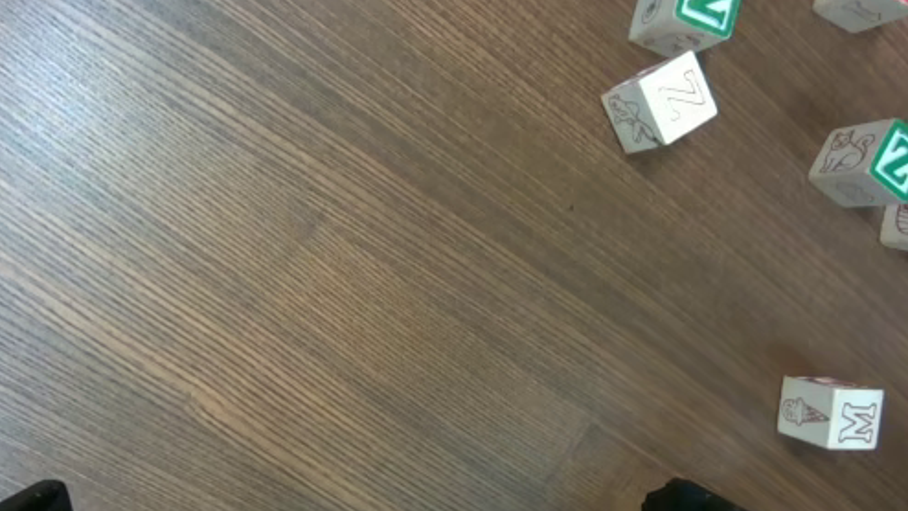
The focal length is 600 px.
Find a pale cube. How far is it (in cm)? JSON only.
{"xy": [831, 408], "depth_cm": 28.4}
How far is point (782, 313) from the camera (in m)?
0.307
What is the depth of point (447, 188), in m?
0.265
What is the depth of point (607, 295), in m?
0.285
